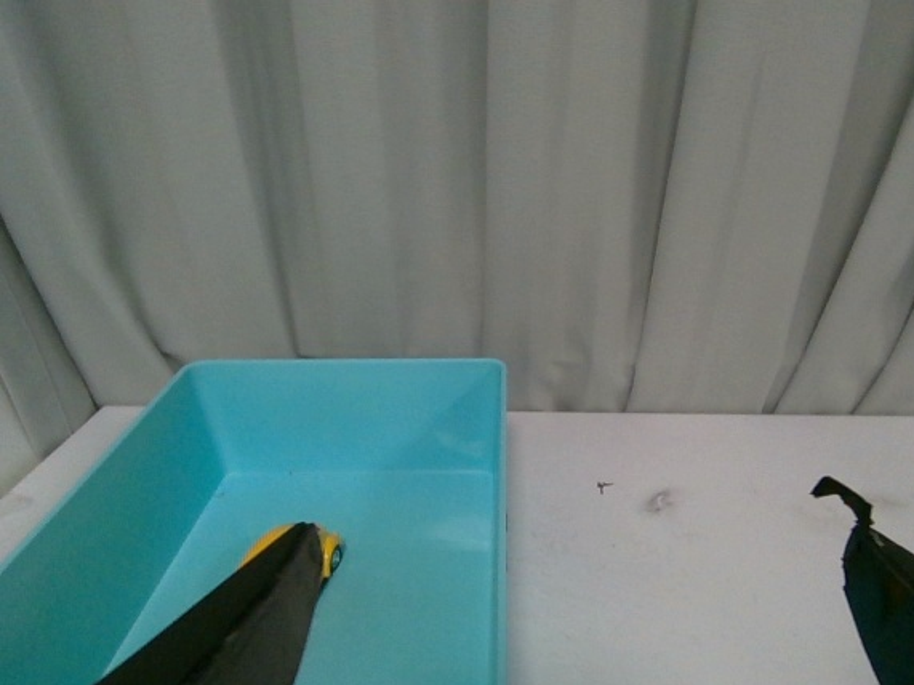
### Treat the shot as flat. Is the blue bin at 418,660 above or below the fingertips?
below

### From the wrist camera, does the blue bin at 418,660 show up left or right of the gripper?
left

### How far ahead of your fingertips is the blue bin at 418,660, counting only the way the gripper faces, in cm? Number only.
17.1

